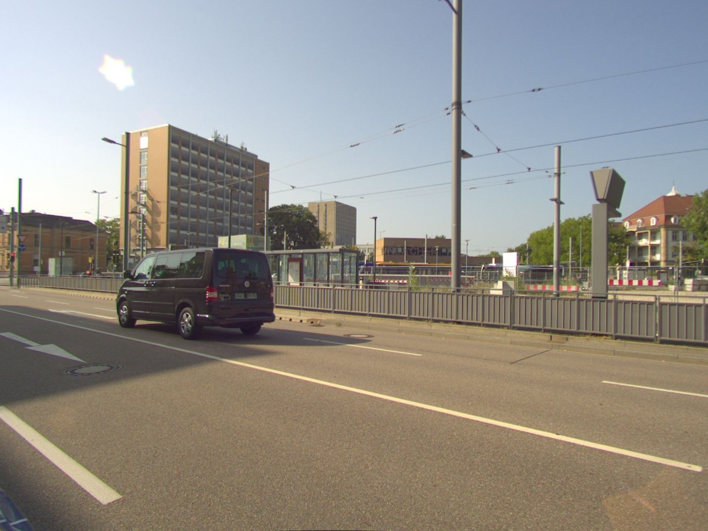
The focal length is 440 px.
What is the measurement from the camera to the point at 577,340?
977 cm

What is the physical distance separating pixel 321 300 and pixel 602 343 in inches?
319

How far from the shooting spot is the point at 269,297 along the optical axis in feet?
29.6

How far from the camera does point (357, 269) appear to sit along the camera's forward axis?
27275 millimetres

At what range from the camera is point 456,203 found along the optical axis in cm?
1184

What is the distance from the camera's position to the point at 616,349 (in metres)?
9.04

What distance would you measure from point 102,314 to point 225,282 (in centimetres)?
971

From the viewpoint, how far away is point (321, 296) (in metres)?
14.6

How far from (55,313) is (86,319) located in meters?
3.19

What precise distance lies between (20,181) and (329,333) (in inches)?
1518

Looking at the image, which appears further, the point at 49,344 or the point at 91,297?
the point at 91,297

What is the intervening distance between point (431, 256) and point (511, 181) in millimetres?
57050

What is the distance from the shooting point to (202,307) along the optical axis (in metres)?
9.14

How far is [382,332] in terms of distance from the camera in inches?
483

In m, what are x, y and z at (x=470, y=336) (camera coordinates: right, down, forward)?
(2.80, 1.66, 10.87)

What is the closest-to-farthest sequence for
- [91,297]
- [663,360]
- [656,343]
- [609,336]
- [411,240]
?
[663,360] → [656,343] → [609,336] → [91,297] → [411,240]

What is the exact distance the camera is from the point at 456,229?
11.9 metres

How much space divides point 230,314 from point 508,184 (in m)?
16.7

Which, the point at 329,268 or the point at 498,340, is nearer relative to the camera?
the point at 498,340

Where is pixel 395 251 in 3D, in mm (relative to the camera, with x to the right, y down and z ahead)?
(7085, -2332, 76956)

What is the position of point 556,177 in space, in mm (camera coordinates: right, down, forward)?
(9006, -3804, 20109)

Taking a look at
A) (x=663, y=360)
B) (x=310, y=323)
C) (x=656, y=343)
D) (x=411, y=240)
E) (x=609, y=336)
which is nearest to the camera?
(x=663, y=360)

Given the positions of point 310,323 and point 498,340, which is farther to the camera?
point 310,323
